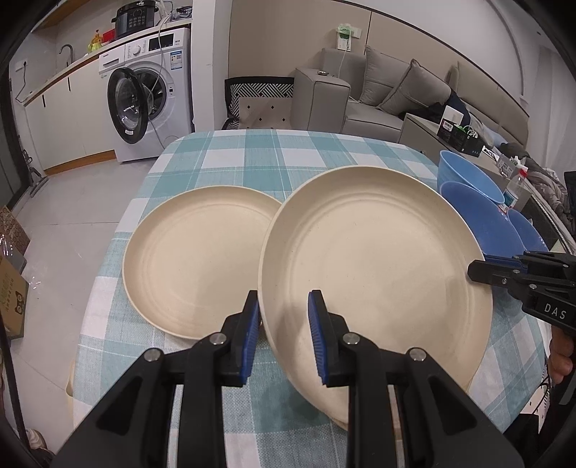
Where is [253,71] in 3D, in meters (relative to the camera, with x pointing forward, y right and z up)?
(1.340, -0.258, 1.308)

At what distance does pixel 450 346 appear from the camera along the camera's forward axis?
0.408 feet

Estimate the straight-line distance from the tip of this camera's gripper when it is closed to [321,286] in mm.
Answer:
31

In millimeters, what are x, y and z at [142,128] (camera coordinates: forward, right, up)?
(857, -742, 573)

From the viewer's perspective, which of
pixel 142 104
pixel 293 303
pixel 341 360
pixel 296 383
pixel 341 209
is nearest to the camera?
pixel 341 360

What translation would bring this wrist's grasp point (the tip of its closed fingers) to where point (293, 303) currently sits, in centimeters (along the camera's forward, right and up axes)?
(0.9, 0.5, -0.7)

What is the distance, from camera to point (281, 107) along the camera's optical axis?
1584mm

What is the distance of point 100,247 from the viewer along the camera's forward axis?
750 millimetres

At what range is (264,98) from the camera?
1507 millimetres

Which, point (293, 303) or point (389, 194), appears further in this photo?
point (389, 194)

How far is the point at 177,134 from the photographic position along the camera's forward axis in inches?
44.74

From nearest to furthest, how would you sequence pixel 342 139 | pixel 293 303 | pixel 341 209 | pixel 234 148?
pixel 293 303 < pixel 341 209 < pixel 234 148 < pixel 342 139

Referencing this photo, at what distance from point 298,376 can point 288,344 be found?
2.0 centimetres

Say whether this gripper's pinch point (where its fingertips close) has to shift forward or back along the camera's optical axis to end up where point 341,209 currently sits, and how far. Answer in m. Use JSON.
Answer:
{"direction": "forward", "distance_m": 0.045}

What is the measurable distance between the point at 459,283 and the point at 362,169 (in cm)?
13.6

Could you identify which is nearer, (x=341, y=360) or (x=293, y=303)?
(x=341, y=360)

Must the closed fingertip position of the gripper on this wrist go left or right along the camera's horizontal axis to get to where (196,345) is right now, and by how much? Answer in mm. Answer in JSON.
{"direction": "left", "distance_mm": 34}

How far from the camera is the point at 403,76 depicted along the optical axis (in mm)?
961

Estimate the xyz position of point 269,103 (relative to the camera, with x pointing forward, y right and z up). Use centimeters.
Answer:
(154.8, -13.5, 110.5)

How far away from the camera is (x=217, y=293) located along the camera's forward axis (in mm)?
207

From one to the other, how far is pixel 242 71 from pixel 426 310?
6.121ft

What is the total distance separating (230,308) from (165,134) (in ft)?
4.467

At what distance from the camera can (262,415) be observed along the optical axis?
0.135 meters

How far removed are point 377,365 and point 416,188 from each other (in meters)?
0.168

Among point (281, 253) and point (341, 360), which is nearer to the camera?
point (341, 360)

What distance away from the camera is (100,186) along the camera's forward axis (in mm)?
1035

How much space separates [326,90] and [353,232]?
97.5 cm
